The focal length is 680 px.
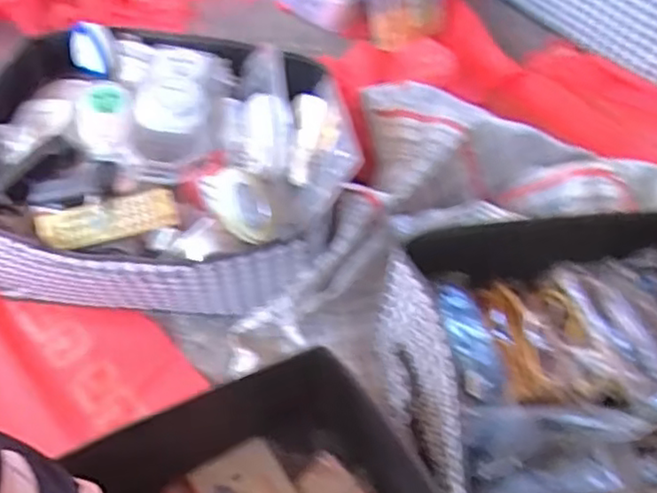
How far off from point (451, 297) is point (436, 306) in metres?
0.051

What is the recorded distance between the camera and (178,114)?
79.0 centimetres

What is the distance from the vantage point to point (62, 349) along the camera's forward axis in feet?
2.731

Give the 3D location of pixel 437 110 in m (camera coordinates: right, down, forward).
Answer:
(0.145, -0.181, 0.904)

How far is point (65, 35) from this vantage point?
87.6 cm

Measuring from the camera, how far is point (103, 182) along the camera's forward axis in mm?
747

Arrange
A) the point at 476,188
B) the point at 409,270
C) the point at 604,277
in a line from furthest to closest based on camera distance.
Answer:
1. the point at 476,188
2. the point at 604,277
3. the point at 409,270

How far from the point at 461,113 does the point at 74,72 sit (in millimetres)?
525

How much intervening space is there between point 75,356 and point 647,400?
0.648 metres

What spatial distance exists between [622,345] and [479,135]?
32.7cm

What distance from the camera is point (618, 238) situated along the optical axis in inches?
29.99

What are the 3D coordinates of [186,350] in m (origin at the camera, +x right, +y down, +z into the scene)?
(-0.183, 0.134, 0.874)

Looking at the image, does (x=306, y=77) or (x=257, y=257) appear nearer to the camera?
(x=257, y=257)

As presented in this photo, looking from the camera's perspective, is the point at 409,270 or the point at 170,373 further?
the point at 170,373

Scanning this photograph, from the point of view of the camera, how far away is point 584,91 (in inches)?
45.42

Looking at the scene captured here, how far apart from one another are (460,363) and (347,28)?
72.9 cm

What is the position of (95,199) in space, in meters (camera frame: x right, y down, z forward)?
(-0.253, -0.050, 0.737)

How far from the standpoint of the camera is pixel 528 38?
1213 mm

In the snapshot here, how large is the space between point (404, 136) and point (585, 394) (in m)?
0.381

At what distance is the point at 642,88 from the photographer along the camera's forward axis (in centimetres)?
115.0

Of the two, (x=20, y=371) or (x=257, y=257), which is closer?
(x=257, y=257)

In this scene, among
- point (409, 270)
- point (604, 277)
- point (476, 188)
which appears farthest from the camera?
point (476, 188)

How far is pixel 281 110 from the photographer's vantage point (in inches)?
32.26
